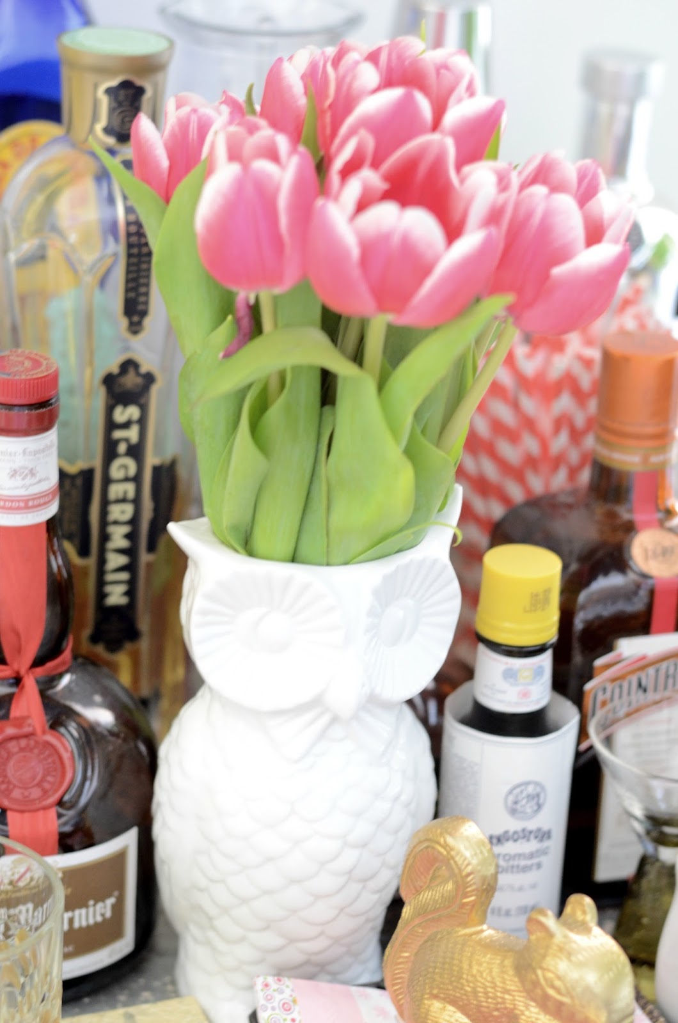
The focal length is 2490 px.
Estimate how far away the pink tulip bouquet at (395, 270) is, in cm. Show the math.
Edge pixels: (279, 59), (422, 541)
Real size ~ 15.5 cm
Size in the image = sqrt((422 - 279)**2 + (541 - 59)**2) = 503 px
Depth = focal length * real size / size in the image = 2490 * 15.5 / 503 = 76.7 cm
